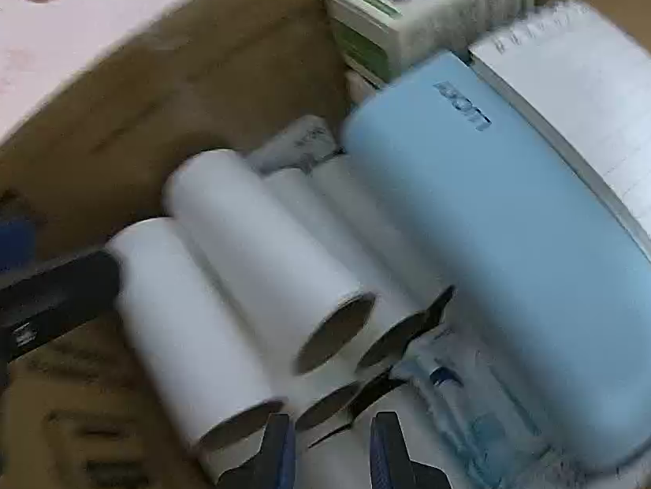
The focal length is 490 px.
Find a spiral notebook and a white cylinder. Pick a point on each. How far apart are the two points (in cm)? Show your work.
Spiral notebook: pixel (638, 139), depth ≈ 14.9 cm
White cylinder: pixel (296, 296), depth ≈ 17.9 cm
Difference across the image ≈ 14.2 cm
Depth difference = 17.9 − 14.9 = 3.0 cm
Distance = √(difference across the image² + depth difference²) = √(14.2² + 3.0²) = 14.5 cm
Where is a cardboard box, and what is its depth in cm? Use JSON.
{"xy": [87, 167], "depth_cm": 19.4}
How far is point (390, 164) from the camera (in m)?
0.179
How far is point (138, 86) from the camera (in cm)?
18.3
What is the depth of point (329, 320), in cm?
18.6
